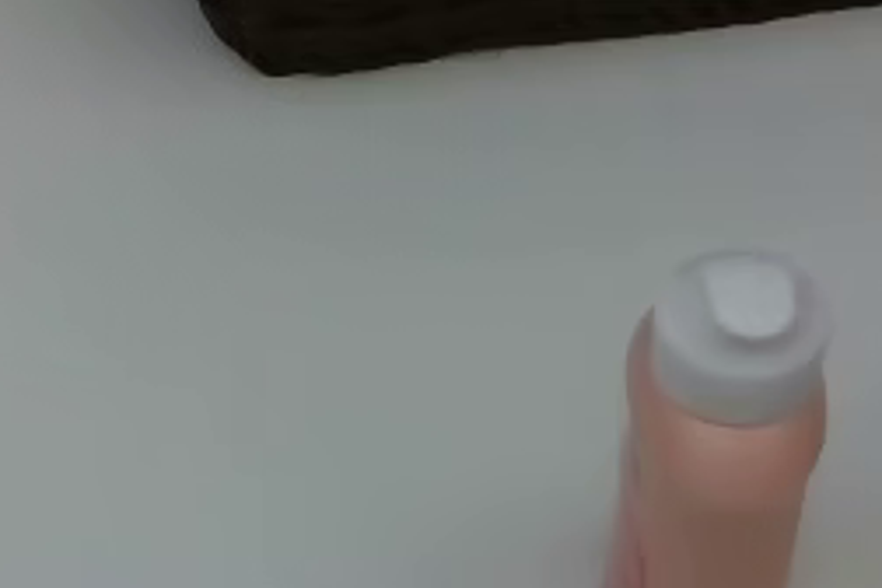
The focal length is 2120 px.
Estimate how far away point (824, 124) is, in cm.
53.0
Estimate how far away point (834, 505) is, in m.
0.461
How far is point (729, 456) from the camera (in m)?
0.350
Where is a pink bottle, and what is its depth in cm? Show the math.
Position in the image: (729, 351)
Edge pixels: (622, 495), (799, 516)
Apparent size = sqrt((799 - 622)^2 + (516 - 495)^2) = 178 px
Real size ≈ 3.1 cm
Distance = focal length * real size / apparent size = 2120 * 3.1 / 178 = 36.9 cm
